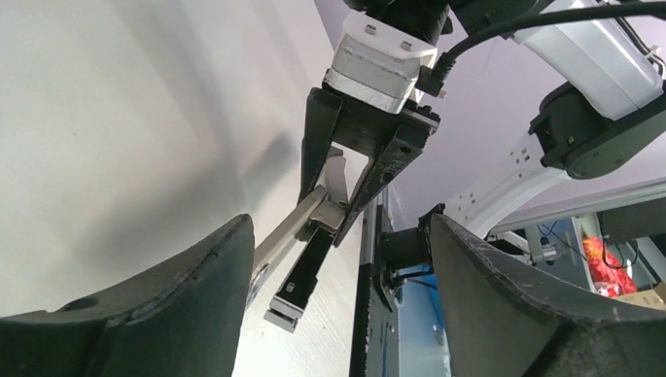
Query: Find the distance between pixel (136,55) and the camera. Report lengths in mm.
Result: approx. 260 mm
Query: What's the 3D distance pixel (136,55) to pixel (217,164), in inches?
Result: approx. 4 in
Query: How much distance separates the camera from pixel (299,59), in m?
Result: approx. 0.58 m
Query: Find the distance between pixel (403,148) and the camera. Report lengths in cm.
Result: approx. 27 cm
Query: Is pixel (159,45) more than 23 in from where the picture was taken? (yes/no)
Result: no
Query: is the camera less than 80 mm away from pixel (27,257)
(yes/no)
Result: no
